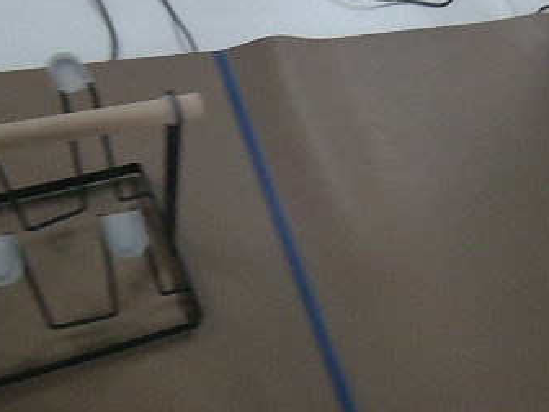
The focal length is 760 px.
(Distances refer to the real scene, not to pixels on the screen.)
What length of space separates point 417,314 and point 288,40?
260mm

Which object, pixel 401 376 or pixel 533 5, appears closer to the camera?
pixel 401 376

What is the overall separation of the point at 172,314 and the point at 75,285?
0.07 m

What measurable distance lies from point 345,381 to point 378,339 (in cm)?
3.9

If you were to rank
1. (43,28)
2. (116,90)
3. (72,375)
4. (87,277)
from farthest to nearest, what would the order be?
(43,28) > (116,90) > (87,277) > (72,375)

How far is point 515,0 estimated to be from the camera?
84.7cm

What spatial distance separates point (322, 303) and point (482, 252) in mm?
132

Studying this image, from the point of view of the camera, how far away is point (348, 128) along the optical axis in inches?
24.09

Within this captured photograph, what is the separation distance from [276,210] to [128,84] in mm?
160

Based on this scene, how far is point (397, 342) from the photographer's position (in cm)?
53.0

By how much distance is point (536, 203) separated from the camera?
59.9 centimetres

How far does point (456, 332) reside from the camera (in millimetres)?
539

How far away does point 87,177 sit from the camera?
1.849 ft

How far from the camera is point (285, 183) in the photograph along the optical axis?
58.1cm

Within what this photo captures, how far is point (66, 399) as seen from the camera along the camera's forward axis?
0.49 meters

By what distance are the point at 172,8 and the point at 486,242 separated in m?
0.41

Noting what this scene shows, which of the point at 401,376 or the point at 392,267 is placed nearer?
the point at 401,376

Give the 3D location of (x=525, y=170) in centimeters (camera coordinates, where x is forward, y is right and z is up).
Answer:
(61.2, 20.3, 2.8)

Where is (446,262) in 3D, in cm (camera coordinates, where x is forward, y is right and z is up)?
(56.5, 12.9, -4.2)

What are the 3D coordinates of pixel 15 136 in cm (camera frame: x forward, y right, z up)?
(37.0, -12.6, 3.4)

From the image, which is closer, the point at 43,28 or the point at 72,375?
the point at 72,375

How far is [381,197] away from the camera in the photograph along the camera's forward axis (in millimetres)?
585

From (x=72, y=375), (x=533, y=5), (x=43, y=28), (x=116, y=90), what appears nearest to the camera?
(x=72, y=375)
